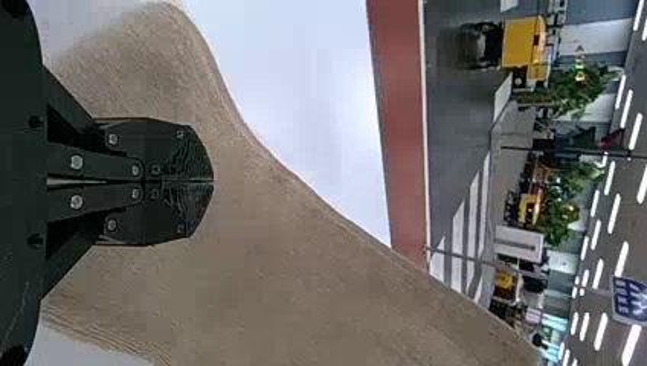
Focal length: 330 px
I want to know how far the point at (203, 38) is from the camera. Report lengths in meters. 0.25
What is the depth value of the point at (585, 16), in meters? 11.06
Distance of the point at (504, 86) from the lens, in meters? 6.62
Find the depth of the point at (475, 95). Report lengths in meters. 4.64
Based on this photo, what's the distance between the point at (504, 86) and the point at (417, 221), in meters? 4.88
Of the two, the point at (414, 31) and the point at (572, 275), which one is farther back? point at (572, 275)
